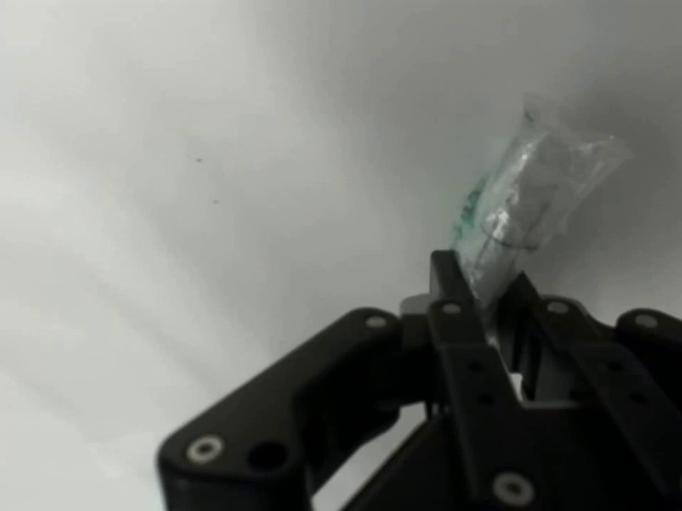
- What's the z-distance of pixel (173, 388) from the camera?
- 190 mm.
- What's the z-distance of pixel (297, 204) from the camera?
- 164 mm.
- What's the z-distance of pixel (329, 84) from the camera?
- 150 mm.
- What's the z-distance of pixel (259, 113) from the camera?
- 153 mm.
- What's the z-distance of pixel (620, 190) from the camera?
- 168 mm.
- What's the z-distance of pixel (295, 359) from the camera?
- 106 mm.
